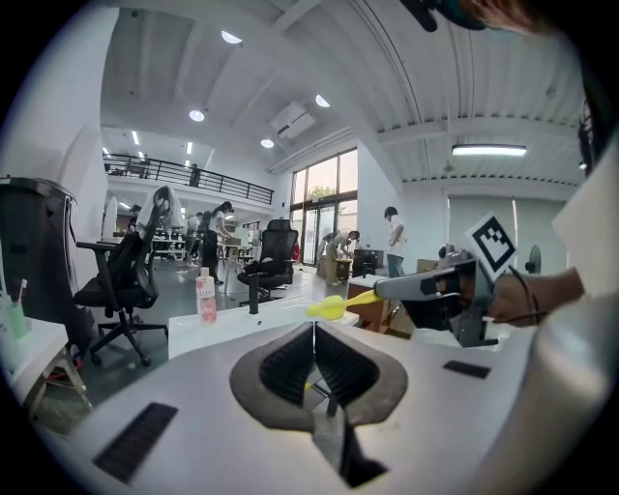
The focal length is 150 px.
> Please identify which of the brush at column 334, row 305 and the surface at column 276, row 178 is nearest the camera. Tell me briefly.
the brush at column 334, row 305
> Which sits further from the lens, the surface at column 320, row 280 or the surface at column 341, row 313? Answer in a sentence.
The surface at column 320, row 280 is more distant.
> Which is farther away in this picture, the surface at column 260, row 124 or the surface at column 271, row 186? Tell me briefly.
Farther: the surface at column 271, row 186
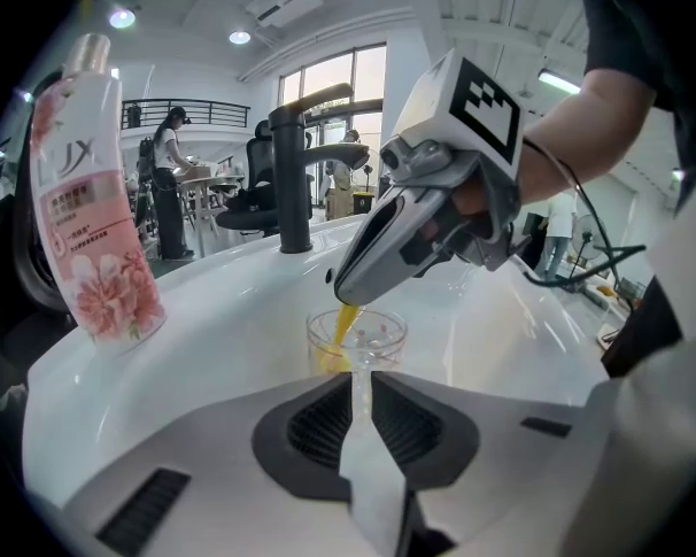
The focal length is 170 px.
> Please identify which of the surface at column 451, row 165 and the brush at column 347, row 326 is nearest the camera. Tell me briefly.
the surface at column 451, row 165
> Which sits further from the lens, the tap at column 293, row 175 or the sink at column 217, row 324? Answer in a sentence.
The tap is more distant.
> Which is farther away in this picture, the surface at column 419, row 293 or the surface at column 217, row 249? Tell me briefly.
Farther: the surface at column 217, row 249
